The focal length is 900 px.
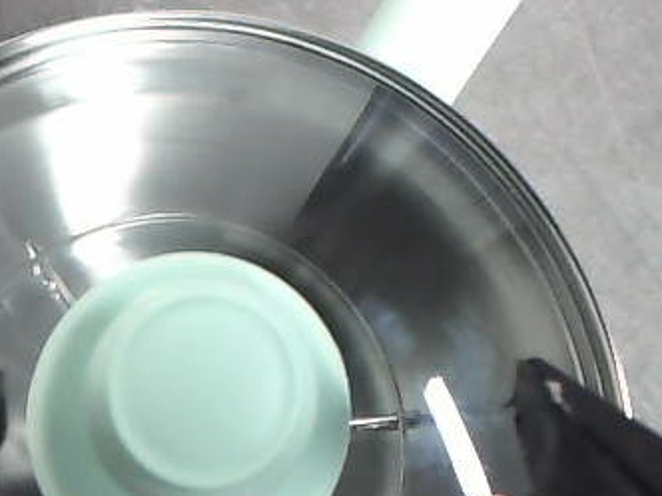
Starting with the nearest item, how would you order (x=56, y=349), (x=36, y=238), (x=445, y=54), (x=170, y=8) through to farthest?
(x=56, y=349)
(x=36, y=238)
(x=445, y=54)
(x=170, y=8)

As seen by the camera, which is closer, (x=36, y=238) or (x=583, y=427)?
(x=583, y=427)

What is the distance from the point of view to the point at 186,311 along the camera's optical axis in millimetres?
120

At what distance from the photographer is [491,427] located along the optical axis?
17.0 centimetres

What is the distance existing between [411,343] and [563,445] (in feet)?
0.228

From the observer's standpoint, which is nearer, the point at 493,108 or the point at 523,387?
the point at 523,387

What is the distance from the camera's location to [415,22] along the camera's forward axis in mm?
213

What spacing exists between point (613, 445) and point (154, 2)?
0.908ft

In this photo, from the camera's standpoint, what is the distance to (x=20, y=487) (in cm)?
15.9

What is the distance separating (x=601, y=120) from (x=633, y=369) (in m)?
0.095

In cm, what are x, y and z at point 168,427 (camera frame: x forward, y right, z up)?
(11.7, -2.1, -2.3)

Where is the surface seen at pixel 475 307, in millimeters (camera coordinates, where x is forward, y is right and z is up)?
(174, 27, -11)

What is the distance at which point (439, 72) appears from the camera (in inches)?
8.31

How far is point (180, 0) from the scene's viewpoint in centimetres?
33.4

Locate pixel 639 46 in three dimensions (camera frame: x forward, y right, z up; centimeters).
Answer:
(36.8, 12.2, 8.1)

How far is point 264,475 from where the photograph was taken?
12.3cm

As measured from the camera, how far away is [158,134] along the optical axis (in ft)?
0.574

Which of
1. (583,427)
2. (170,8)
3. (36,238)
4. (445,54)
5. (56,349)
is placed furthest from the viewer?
(170,8)

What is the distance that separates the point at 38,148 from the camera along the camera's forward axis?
169 mm

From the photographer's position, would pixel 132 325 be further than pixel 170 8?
No

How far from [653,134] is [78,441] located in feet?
0.951

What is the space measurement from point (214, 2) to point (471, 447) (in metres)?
0.222

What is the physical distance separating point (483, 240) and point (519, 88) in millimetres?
192
